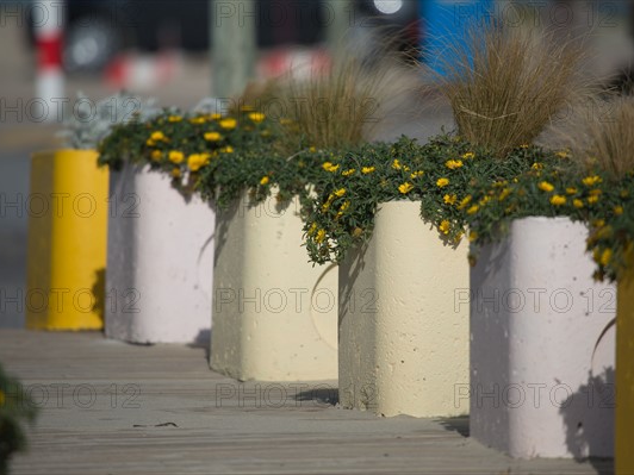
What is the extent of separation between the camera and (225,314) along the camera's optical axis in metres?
15.0

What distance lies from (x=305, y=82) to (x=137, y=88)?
40.0 metres

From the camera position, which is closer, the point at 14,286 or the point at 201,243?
the point at 201,243

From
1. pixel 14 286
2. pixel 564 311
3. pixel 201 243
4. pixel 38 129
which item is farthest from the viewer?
pixel 38 129

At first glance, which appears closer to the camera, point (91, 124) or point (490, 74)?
point (490, 74)

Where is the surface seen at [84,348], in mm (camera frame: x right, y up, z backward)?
(-1300, -619, -17163)

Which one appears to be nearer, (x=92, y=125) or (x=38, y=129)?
(x=92, y=125)

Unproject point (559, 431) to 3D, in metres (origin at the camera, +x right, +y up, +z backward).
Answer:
(0.81, -0.65, -10.24)

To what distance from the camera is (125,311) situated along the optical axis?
1743cm

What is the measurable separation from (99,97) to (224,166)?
36.6 metres

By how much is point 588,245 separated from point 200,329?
7706 millimetres

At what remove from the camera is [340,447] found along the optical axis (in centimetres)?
1087

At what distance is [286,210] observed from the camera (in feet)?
46.7

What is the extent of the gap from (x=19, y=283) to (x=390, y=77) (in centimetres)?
1176

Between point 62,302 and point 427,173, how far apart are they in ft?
23.0

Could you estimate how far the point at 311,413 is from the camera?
1251 cm

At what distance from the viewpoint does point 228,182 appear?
48.6 ft

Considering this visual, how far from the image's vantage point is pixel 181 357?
1629cm

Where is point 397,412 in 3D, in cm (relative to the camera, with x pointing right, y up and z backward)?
(32, -69, -1205)

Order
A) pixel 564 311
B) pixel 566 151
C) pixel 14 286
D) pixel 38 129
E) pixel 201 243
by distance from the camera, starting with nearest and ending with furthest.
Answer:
pixel 564 311
pixel 566 151
pixel 201 243
pixel 14 286
pixel 38 129

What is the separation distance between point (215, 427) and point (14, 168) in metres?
27.7

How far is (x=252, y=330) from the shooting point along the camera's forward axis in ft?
47.6

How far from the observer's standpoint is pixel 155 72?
57610 mm
